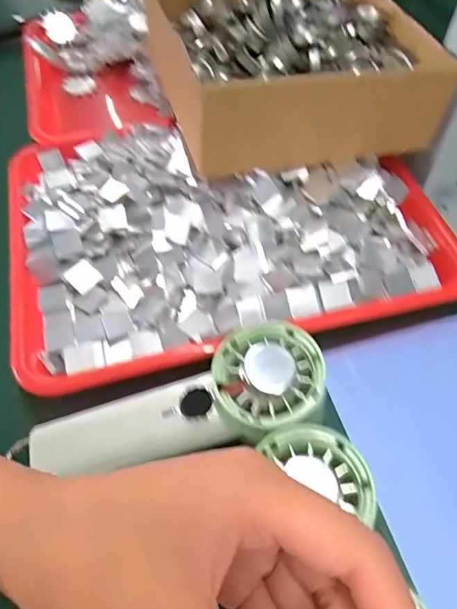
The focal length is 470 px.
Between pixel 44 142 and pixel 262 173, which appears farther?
pixel 44 142

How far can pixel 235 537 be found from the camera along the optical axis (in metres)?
0.136

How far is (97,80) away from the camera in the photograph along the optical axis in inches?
19.88

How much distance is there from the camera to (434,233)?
37.4 cm

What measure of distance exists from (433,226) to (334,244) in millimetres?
101

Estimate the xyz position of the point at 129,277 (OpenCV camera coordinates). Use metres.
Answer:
(-0.075, -0.020, 0.355)

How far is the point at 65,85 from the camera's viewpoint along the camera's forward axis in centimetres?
49.5

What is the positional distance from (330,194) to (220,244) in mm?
92

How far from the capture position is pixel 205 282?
0.341 m

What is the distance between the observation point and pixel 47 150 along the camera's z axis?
41.7 cm

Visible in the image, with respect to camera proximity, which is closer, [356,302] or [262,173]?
[356,302]

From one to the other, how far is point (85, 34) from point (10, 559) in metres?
0.553

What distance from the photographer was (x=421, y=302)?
1.093 ft

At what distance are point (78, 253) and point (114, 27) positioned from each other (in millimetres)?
306

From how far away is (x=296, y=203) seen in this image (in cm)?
34.9

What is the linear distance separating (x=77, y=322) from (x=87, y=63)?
0.336 metres

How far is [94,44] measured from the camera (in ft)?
1.750

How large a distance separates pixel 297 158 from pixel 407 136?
0.090m

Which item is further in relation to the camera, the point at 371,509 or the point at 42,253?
the point at 42,253

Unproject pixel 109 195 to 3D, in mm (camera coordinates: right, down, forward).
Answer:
(-95, -87, 377)

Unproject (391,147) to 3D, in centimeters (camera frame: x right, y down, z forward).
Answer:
(12.9, -12.5, 36.9)

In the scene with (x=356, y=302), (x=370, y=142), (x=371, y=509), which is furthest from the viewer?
(x=370, y=142)

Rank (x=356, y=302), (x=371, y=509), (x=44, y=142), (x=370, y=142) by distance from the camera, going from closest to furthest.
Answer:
1. (x=371, y=509)
2. (x=356, y=302)
3. (x=370, y=142)
4. (x=44, y=142)
